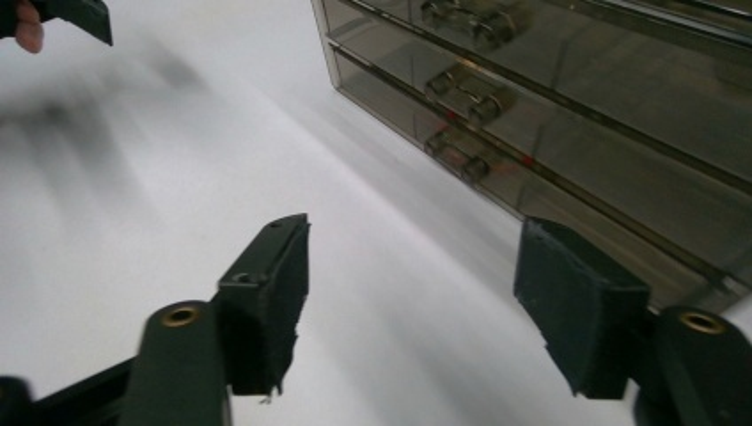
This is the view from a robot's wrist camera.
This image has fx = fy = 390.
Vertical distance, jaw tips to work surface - 7 centimeters.
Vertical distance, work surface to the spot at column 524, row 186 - 2 centimeters.
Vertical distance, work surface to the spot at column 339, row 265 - 0 centimeters.
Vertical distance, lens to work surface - 16 centimeters.
